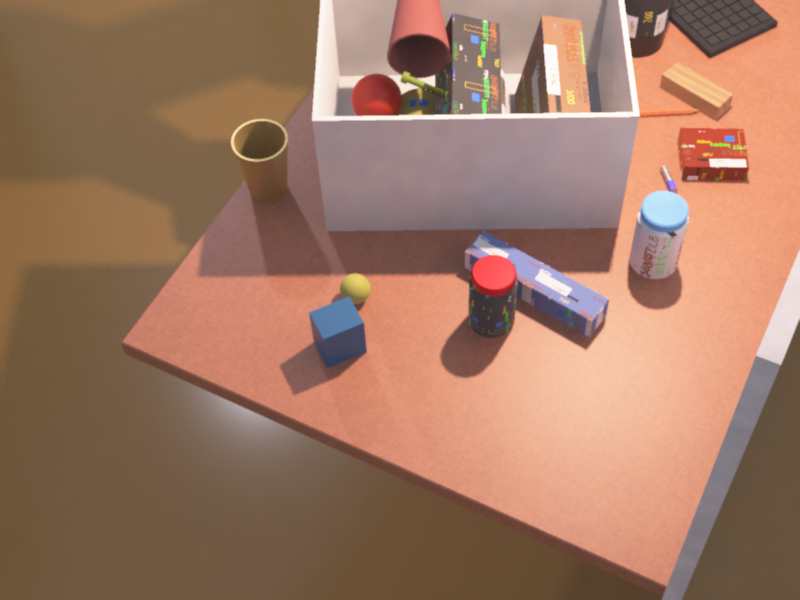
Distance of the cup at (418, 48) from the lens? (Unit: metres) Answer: Roughly 1.68 meters from the viewpoint.
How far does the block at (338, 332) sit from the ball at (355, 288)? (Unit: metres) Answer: 0.10 meters
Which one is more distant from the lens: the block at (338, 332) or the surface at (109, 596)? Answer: I'd go with the surface at (109, 596).
